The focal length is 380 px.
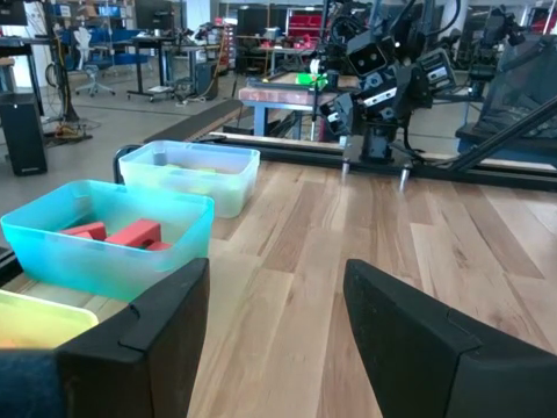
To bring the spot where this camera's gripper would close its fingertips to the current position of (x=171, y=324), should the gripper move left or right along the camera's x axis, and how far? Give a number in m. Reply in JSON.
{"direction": "left", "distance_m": 0.021}

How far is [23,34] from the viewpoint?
414.7cm

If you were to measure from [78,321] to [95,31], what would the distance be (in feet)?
19.863

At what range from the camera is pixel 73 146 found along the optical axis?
3.701 meters

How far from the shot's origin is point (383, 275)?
0.313ft

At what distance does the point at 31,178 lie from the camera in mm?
2945

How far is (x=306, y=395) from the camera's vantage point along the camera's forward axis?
26.8 centimetres

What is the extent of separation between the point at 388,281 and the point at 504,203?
626 millimetres

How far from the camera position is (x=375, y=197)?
61.5 centimetres

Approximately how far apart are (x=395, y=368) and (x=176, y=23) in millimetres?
6030

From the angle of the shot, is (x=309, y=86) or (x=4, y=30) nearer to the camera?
(x=309, y=86)

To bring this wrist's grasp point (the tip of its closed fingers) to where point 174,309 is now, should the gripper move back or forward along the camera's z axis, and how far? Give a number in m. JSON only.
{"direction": "back", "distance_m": 0.039}

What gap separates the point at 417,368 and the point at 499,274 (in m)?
0.420

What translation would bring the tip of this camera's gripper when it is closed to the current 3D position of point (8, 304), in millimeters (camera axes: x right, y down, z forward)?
(-187, 46, 132)

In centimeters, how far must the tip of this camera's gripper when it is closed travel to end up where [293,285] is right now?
28.5

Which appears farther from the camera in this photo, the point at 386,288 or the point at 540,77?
the point at 540,77

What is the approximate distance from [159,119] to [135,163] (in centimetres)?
467.0

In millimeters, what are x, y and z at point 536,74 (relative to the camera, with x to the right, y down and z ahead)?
(1555, -811, 2385)

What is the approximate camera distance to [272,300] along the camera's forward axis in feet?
1.194

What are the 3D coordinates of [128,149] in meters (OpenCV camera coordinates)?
(-0.253, -0.101, 0.614)

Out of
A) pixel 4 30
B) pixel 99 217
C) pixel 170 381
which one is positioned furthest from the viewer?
pixel 4 30

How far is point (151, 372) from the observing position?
0.178ft

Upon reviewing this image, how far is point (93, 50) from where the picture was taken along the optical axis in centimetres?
533.6

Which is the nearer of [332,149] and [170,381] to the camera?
[170,381]

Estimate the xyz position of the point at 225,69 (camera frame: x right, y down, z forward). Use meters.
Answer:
(-0.782, -2.051, 5.477)

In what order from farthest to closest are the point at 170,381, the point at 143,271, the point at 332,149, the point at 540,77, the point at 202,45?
the point at 202,45 > the point at 540,77 > the point at 332,149 > the point at 143,271 > the point at 170,381

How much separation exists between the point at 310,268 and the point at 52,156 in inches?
149.28
